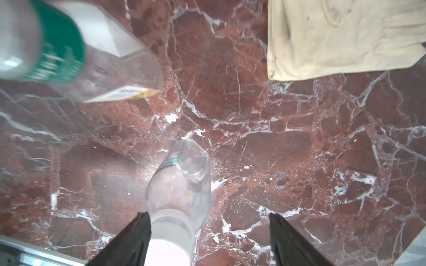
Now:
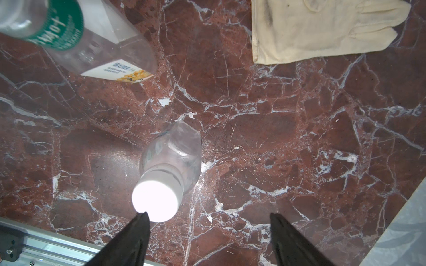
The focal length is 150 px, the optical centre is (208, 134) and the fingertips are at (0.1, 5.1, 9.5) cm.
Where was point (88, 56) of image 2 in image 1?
[91, 83]
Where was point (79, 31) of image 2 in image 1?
[80, 63]
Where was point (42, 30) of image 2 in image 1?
[34, 69]
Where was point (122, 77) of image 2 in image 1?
[127, 97]
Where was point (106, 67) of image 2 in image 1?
[111, 94]
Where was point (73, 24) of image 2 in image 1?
[73, 56]
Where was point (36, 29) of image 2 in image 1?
[26, 68]
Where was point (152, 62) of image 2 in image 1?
[159, 77]
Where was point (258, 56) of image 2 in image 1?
[273, 72]
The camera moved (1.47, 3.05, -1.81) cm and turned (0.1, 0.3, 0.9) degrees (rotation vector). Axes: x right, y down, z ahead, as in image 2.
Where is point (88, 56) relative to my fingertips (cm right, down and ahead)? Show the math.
In image 1: (91, 83)
Lens distortion: small
Corrected for the turn = (91, 83) rotated by (-0.1, -0.3, -0.9) degrees = (89, 85)
Disparity in y = 85 − 56 = 29 px
Pixels from centre = 85 − 134 = -49 px
Depth = (focal length × move down − pixels from centre × move ahead) / disparity = (150 × 3.05 − (-49) × (-1.81)) / 29 = (457.5 − 88.69) / 29 = 368.81 / 29 = 12.7 cm
Right of the camera ≈ -10.1 cm
Down from the camera ≈ -6.2 cm
Offset = (right, down, depth) − fingertips = (-10.1, -6.2, 12.7) − (0.1, 5.1, 9.5) = (-10.2, -11.3, 3.2) cm
Would closing now pinch that exact spot? no
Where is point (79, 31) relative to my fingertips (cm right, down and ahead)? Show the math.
In image 1: (80, 63)
Lens distortion: small, but non-square pixels can throw off triangulation
Depth by eye ≈ 10.9 cm
Right of the camera ≈ -9.4 cm
Down from the camera ≈ -7.0 cm
Offset = (right, down, depth) − fingertips = (-9.4, -7.0, 10.9) − (0.1, 5.1, 9.5) = (-9.5, -12.1, 1.4) cm
Would closing now pinch that exact spot? no
